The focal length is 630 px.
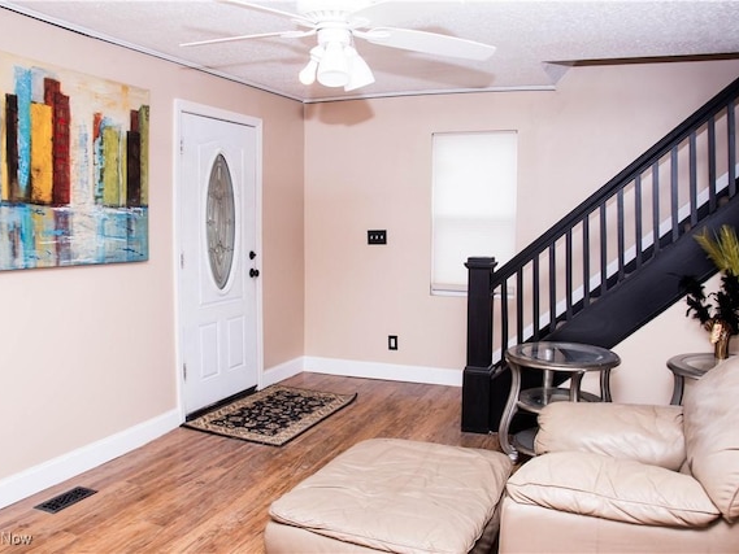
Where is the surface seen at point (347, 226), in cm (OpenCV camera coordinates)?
(-19, -43, 542)

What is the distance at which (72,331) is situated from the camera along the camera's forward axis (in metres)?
3.34

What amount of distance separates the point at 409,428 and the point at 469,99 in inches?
102

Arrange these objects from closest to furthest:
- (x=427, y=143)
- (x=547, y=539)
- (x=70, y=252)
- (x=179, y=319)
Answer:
1. (x=547, y=539)
2. (x=70, y=252)
3. (x=179, y=319)
4. (x=427, y=143)

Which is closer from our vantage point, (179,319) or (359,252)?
(179,319)

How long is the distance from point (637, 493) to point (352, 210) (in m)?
3.88

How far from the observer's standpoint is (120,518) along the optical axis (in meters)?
2.89

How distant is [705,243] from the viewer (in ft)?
10.9

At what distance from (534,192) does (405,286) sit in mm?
1278

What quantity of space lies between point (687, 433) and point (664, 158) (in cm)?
280

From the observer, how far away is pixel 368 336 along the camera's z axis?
544 cm

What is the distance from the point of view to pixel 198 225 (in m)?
4.25

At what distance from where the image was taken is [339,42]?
2.34 metres

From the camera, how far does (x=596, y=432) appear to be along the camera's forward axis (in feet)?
7.79

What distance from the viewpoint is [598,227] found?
4.70 meters

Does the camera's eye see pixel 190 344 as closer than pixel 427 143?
Yes

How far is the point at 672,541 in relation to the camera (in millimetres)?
1794

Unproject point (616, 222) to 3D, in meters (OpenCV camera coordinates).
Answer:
(1.82, -0.40, 4.64)

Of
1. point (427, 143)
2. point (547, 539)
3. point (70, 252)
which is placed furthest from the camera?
point (427, 143)

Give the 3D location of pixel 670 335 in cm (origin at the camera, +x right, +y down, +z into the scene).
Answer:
(173, 34, 362)

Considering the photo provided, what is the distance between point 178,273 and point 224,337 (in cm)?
70

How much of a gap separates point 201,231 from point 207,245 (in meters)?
0.11

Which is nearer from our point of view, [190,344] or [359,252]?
[190,344]
